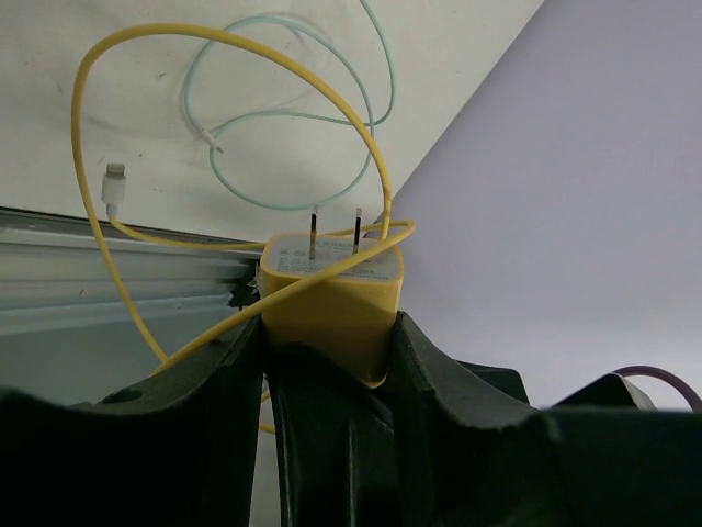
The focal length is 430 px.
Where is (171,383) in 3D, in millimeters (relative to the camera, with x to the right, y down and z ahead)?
(-34, 23, 82)

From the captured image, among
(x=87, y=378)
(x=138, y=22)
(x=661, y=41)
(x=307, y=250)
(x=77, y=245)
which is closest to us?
(x=307, y=250)

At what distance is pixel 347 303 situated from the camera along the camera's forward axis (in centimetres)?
12.4

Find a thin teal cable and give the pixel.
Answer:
[270,113]

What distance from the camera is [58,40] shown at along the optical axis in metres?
0.21

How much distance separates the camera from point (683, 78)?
689mm

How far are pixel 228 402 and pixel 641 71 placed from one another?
34.58 inches

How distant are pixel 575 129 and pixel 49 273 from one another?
31.10 inches

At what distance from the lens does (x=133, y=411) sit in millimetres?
63

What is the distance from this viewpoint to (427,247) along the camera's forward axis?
0.83 metres

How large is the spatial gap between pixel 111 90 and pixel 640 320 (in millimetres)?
791

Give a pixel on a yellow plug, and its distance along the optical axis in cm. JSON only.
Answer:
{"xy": [335, 290], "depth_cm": 12.1}

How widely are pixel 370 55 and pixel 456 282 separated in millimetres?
491

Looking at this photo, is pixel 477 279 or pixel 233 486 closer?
pixel 233 486

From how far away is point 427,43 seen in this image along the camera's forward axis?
49.1cm

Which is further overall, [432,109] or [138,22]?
[432,109]

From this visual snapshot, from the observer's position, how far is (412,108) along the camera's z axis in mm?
581

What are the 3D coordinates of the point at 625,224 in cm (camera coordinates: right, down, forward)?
(46.3, -7.0, 71.2)

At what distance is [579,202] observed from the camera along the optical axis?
73.8 centimetres
